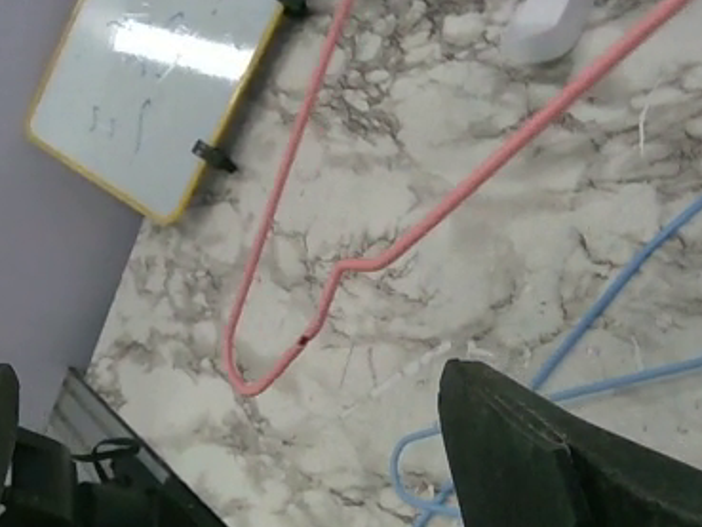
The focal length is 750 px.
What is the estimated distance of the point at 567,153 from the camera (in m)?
0.40

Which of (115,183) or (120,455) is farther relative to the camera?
(115,183)

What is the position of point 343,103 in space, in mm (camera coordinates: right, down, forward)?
(-7, -120, 569)

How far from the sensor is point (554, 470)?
97 mm

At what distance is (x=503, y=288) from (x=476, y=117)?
0.374 feet

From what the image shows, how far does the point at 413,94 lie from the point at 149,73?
0.950 ft

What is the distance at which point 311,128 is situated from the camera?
0.59 meters

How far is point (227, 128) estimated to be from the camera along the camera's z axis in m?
0.69

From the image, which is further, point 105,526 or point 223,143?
point 223,143

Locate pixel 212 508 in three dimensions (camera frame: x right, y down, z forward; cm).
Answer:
(-10.1, 17.8, 53.0)

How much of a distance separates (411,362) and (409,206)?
10.2 cm

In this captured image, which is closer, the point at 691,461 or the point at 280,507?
the point at 691,461

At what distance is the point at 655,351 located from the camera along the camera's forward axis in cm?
33.2

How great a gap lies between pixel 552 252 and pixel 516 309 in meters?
0.03

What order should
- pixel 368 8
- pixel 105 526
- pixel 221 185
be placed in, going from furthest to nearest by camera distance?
pixel 221 185, pixel 368 8, pixel 105 526

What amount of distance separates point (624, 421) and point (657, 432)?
1.5 centimetres

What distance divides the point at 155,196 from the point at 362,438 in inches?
13.16

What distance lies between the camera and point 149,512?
0.56 meters

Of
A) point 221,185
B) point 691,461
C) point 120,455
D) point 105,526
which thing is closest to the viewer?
point 691,461

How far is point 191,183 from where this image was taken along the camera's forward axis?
2.156 feet

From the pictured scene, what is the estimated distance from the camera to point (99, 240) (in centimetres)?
79.5

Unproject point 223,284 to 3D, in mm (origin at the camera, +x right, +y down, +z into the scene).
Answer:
(-107, 17, 618)

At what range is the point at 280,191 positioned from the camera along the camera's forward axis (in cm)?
59.1
